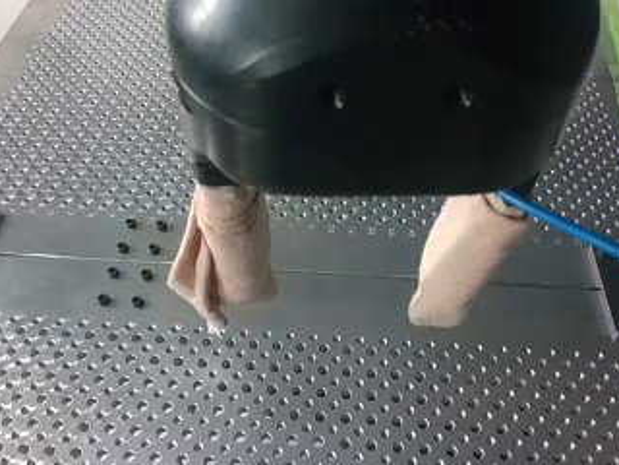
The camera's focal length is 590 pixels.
### 120 cm: is the spot at (337,338) farther than that from the camera? Reply YES or NO.
NO

### The spot at (107,208) — depth (centimetres)? Digits only.
59.8

### I want to know how far the spot at (385,334) is from the camera. Report lengths in centimetres. Digits only.
50.2

### How far away from the viewer does the spot at (366,371) sit (centimetres)? Digits only.
48.0

### Is the gap between the camera and the spot at (279,330) smaller than 66 cm? Reply YES or NO.
YES

### Please report the distance between the lens and the spot at (47,76). Report lengths in centimetres. Digits only.
74.2

### Depth of the spot at (76,250) from the viewer (centimetres)? Digits only.
56.2

### What is the Euclidean distance between the spot at (337,338) and the spot at (279,330) (centimetres)? Digits only.
5.0

